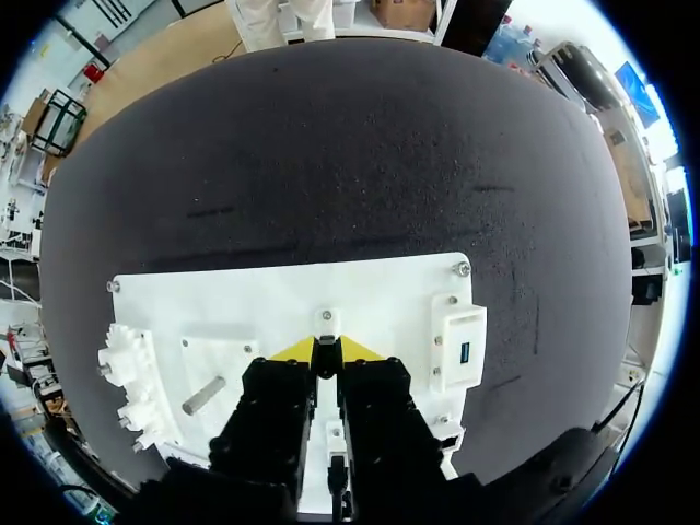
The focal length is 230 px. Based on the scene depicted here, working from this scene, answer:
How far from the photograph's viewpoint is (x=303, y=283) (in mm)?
134

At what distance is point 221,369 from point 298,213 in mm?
115

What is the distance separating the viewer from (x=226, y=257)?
0.472 feet

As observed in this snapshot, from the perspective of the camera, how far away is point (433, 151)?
14.7cm

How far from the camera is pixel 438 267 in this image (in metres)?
0.133

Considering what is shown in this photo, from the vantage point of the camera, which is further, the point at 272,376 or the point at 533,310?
the point at 533,310

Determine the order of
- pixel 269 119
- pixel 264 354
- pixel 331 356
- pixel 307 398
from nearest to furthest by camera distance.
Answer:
1. pixel 307 398
2. pixel 331 356
3. pixel 264 354
4. pixel 269 119

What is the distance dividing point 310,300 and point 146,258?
0.480 ft

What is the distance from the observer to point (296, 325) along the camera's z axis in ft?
0.434

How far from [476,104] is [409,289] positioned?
0.596 feet

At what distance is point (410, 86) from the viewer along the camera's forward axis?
0.497ft

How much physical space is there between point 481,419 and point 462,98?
284 mm

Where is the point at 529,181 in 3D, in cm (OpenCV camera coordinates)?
(17.2, -6.7, 14.5)

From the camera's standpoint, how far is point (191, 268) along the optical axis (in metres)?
0.144

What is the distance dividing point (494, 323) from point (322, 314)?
12.7 cm

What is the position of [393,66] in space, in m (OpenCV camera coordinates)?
(0.051, -0.173, 0.154)

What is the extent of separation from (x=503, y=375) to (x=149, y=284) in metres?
0.293

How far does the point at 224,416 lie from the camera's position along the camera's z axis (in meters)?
0.122

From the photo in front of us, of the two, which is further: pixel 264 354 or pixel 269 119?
pixel 269 119

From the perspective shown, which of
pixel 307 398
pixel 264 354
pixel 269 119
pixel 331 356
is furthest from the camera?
pixel 269 119

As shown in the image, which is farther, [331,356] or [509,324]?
[509,324]

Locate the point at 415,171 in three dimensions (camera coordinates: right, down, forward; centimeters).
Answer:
(5.4, -5.8, 14.6)

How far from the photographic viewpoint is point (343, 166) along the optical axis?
147 mm
